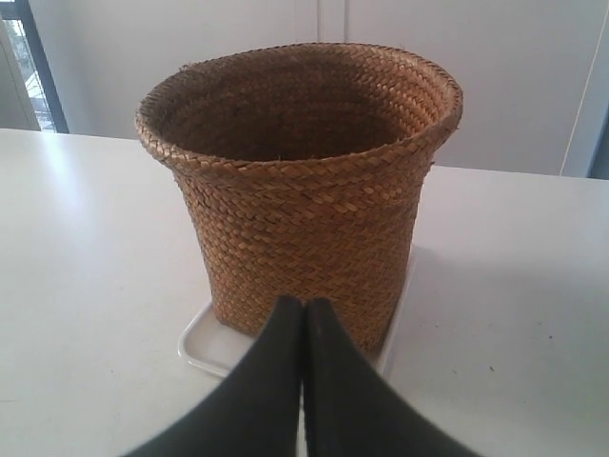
Input: Checking: how far is the tray near (x=205, y=348) from the point at (x=518, y=424)? [millimeters] Roughly is fine. Tell me briefly.
Output: The distance is about 282 millimeters.
Input: Depth of the tray near (x=205, y=348) from the viewer? [millimeters] Roughly is fine. Tell me briefly.
Output: I'd say 458 millimeters.
Input: Quick sanity check: the point at (x=599, y=261) more than 1000 millimeters out from the camera?
Output: no
